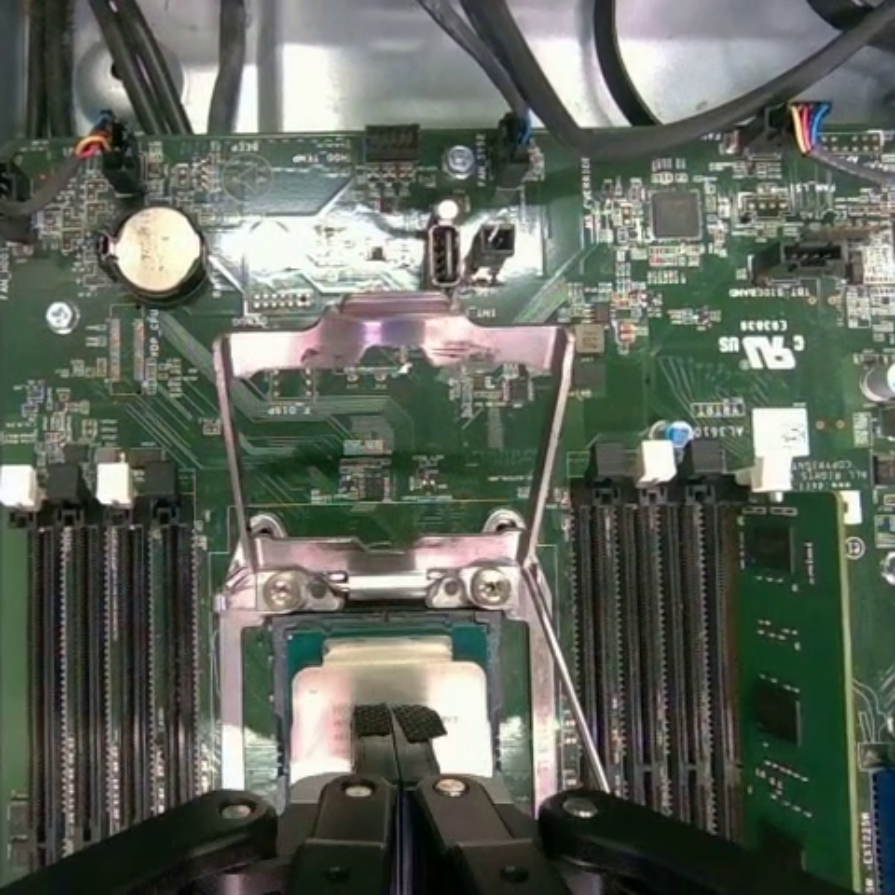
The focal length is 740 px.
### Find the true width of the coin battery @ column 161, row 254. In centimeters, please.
About 2.3 cm across.

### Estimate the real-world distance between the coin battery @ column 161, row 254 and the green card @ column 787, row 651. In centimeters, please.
I get 15.9 cm.

